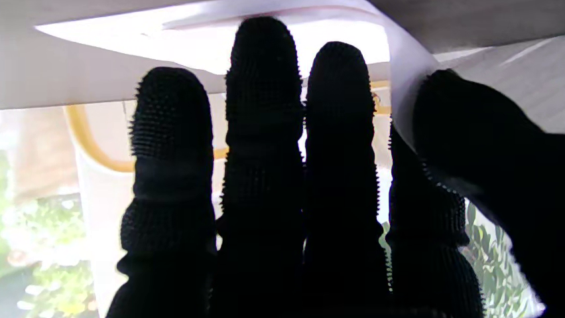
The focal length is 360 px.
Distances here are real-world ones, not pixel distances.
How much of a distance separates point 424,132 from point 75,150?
13.89 inches

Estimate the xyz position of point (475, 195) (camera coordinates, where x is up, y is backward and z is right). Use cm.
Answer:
(-0.7, -6.9, 3.8)

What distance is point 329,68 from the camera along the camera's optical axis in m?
0.09

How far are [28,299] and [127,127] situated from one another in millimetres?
164

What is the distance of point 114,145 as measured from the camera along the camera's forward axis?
0.37m

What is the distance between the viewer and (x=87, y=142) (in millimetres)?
356

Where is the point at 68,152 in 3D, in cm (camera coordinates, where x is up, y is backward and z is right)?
(0.7, -34.9, -19.6)

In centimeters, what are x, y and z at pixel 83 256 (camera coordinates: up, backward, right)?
(-8.6, -34.8, -17.8)

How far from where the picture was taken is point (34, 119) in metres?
0.34

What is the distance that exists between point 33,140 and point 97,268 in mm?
128

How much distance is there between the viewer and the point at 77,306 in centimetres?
34.4

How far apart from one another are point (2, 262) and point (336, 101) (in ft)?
1.14

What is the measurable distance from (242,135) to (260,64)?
1.7 cm

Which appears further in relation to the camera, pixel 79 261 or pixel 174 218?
pixel 79 261

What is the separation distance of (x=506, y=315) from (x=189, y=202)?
2.589 feet

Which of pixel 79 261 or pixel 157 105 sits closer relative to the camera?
pixel 157 105

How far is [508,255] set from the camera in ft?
2.37

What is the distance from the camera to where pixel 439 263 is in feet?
0.34

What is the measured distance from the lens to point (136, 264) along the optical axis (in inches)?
3.79

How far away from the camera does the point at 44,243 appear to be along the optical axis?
0.33 metres
